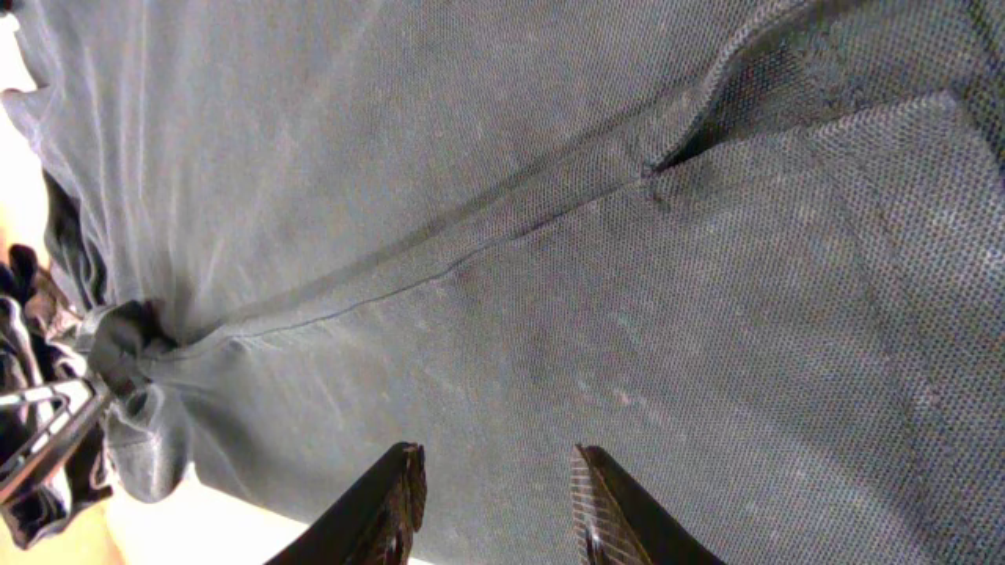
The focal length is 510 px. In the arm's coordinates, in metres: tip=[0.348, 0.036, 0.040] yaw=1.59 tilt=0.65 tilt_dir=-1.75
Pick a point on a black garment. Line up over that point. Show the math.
Black garment: pixel (504, 229)
Where the gripper would land: (615, 366)
Error right in the picture ≈ -0.036 m
Error up in the picture ≈ 0.032 m
Picture right, in the arm's axes = (cos(yaw), sin(yaw)) = (cos(1.59), sin(1.59)) = (-0.019, 1.000)
Picture up, in the arm's axes = (-sin(yaw), cos(yaw)) = (-1.000, -0.019)
Move = error right · picture right + error up · picture up = -0.036 · (-0.019, 1.000) + 0.032 · (-1.000, -0.019) = (-0.031, -0.037) m
New position = tip + move = (0.348, 0.036) + (-0.031, -0.037) = (0.317, -0.001) m
Length of the move = √((-0.031)² + (-0.037)²) = 0.048 m
Lined up already (within 0.02 m)? 0.048 ≥ 0.02, so no
